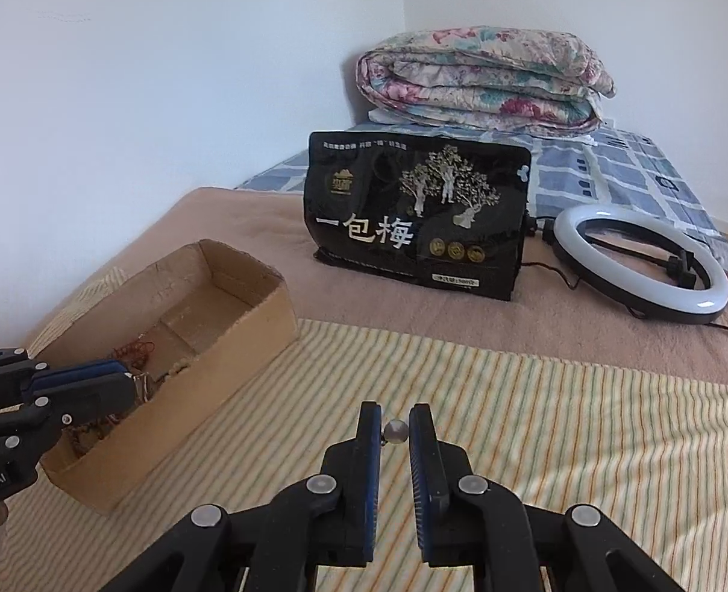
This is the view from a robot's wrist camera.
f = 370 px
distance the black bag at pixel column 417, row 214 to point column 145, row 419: 29.7 cm
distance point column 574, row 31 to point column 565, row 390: 142.5 cm
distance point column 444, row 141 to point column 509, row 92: 78.1 cm
